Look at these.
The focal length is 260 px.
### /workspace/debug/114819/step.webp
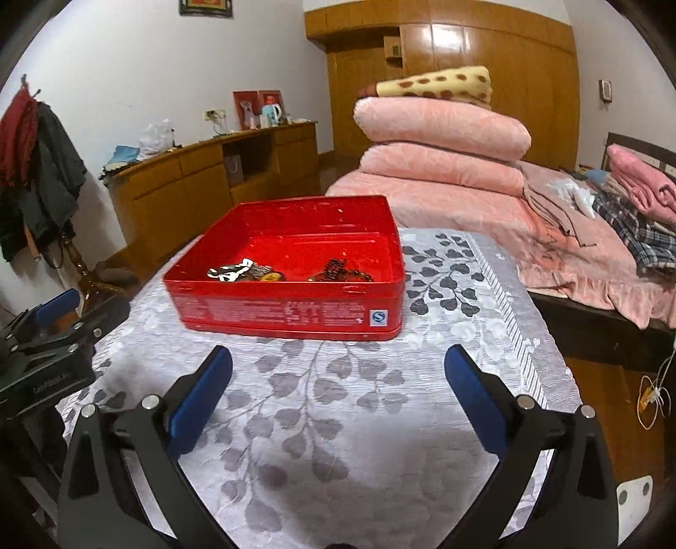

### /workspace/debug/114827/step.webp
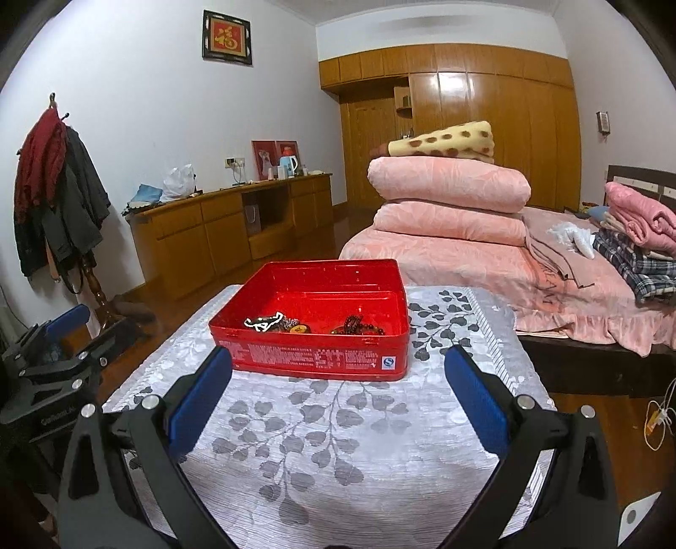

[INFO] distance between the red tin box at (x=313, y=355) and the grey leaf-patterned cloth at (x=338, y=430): 9 centimeters.
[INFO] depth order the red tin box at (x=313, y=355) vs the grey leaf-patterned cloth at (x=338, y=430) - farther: The red tin box.
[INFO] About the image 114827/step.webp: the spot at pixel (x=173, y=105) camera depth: 145 centimeters.
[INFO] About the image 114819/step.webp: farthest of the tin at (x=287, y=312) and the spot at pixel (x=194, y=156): The spot at pixel (x=194, y=156).
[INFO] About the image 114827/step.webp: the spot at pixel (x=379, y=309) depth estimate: 44 centimeters.
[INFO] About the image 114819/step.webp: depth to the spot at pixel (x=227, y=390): 20 centimeters.
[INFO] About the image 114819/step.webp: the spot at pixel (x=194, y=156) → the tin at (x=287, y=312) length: 170 centimeters.
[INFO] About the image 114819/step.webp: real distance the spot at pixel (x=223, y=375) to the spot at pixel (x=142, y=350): 23 centimeters.
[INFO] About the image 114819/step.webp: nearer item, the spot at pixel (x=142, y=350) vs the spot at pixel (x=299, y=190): The spot at pixel (x=142, y=350).
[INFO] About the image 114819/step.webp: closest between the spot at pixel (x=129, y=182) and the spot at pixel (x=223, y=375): The spot at pixel (x=223, y=375).
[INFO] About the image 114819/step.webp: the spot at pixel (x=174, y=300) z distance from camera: 24 centimeters.
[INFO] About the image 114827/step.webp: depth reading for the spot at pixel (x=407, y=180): 91 centimeters.
